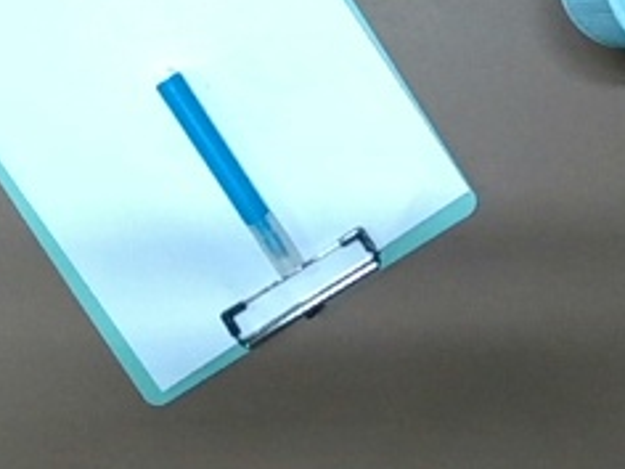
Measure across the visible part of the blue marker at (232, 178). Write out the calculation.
Physical span ≈ 12.8 cm
Endpoints: (166, 78), (293, 271)
Span in the image = √((293 - 166)² + (271 - 78)²) = 231 px
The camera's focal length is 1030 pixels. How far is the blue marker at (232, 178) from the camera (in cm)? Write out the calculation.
Depth = focal length × physical span / span in the image = 1030 × 12.8 / 231 = 57.1 cm
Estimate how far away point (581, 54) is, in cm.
56.5
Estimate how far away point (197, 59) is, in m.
0.569
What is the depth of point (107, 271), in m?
0.583
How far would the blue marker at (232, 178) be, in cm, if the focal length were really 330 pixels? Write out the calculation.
Depth = focal length × physical span / span in the image = 330 × 12.8 / 231 = 18.3 cm
